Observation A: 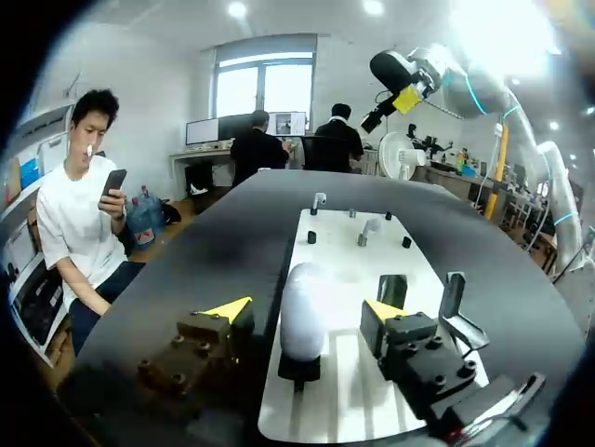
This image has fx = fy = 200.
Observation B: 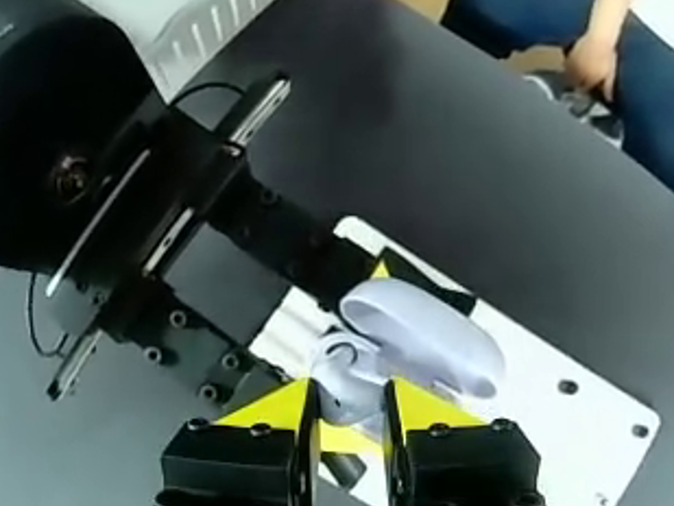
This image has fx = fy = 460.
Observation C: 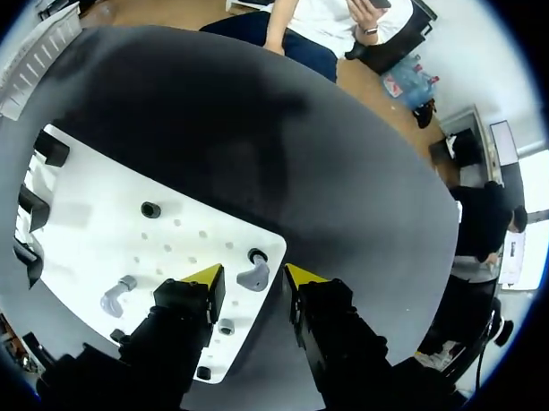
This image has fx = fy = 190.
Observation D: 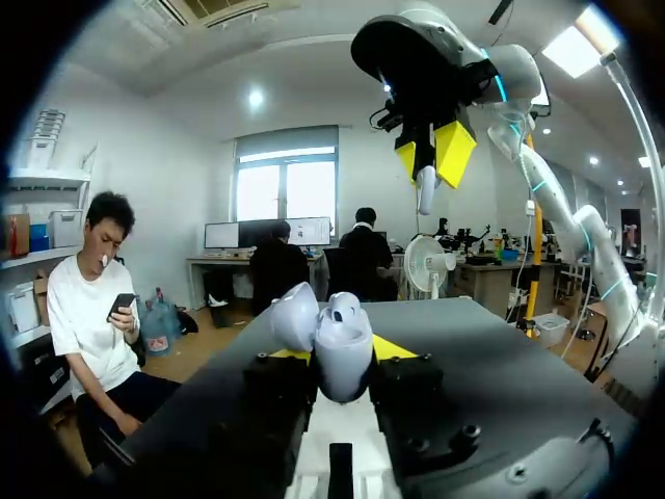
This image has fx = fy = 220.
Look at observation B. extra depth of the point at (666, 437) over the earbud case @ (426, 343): 7.1 inches
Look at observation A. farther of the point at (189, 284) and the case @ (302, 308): the point at (189, 284)
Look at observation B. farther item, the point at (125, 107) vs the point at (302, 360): the point at (302, 360)
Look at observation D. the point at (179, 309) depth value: 67.2 inches
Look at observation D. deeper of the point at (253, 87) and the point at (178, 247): the point at (178, 247)
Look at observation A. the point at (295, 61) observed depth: 83.1 inches
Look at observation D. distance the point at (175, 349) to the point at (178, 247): 50.2 inches
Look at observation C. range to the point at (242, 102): 5.8 inches
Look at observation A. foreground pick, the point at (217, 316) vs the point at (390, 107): the point at (217, 316)
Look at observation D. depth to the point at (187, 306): 87.3 inches
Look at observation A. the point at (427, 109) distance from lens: 80.5 inches
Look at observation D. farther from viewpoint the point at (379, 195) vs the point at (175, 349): the point at (379, 195)
